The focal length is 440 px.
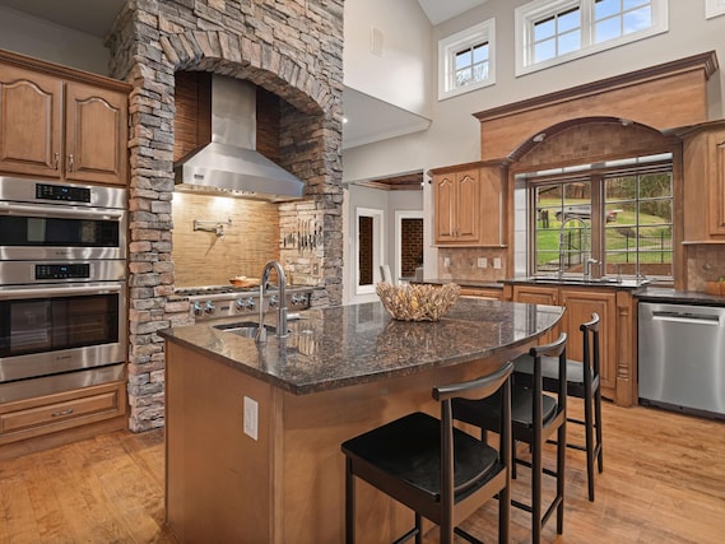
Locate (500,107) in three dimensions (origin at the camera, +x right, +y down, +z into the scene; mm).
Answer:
(1472, -1759, 4726)

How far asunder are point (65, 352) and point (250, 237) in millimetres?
2148

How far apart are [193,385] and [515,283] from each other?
11.3 feet

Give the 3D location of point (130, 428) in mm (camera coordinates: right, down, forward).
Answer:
(-1694, 1145, 3198)

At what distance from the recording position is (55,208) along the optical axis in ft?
9.37

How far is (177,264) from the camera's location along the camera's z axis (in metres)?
4.18

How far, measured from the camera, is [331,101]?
453cm

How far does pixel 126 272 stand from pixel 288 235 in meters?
1.93

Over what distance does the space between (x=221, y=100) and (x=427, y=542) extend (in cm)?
393

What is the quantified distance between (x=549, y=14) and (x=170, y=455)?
5.55 m

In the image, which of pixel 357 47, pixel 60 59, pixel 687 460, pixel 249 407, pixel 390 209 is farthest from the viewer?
pixel 390 209

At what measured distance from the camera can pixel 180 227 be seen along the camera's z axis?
4.18m

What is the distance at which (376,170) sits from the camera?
21.4 feet

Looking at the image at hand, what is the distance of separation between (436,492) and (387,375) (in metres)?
0.36

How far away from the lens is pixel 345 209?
7751 mm

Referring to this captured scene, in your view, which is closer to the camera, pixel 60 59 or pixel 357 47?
pixel 60 59

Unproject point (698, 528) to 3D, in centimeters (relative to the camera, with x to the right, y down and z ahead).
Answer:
(156, 119, 206)

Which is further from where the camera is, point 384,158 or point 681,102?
point 384,158

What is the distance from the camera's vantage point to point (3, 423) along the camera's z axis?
8.84ft

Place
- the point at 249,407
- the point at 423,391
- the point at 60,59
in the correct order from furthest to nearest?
1. the point at 60,59
2. the point at 423,391
3. the point at 249,407

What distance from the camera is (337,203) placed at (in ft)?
15.1

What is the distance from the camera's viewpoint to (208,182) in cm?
369

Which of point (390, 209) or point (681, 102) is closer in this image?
point (681, 102)
